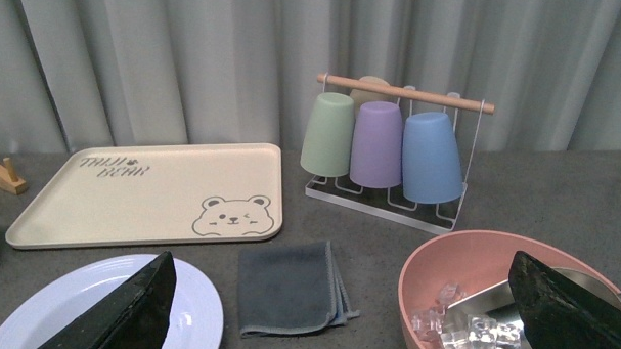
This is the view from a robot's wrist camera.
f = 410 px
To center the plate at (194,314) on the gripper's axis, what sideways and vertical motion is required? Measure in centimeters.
The in-plane displacement from the gripper axis to the plate at (194,314) amounts to 11.9cm to the left and 27.1cm down.

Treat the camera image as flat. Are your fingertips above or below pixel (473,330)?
The fingertips appear above pixel (473,330) in the camera image.

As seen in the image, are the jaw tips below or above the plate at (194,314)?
The jaw tips appear above the plate at (194,314) in the image.

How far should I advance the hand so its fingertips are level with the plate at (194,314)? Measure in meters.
Close to 0.214m.

